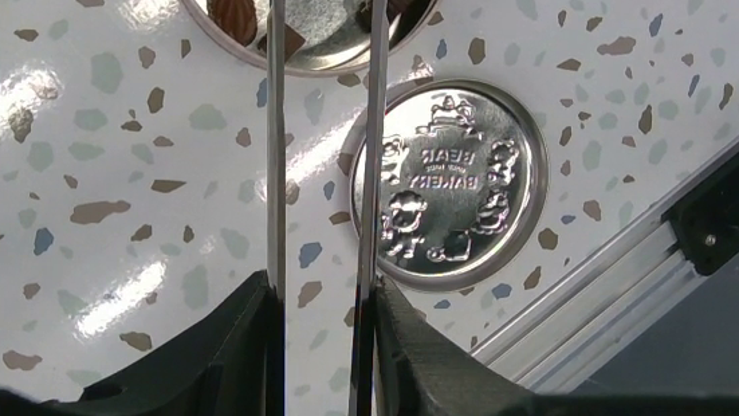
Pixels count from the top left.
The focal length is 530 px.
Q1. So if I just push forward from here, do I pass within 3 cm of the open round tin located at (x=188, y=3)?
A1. No.

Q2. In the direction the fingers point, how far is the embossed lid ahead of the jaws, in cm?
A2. 15.1

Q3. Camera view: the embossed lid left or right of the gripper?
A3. right

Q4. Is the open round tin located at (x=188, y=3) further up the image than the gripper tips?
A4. Yes.

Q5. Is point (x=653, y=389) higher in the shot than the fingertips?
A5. No.

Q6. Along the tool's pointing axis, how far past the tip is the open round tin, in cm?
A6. 14.2

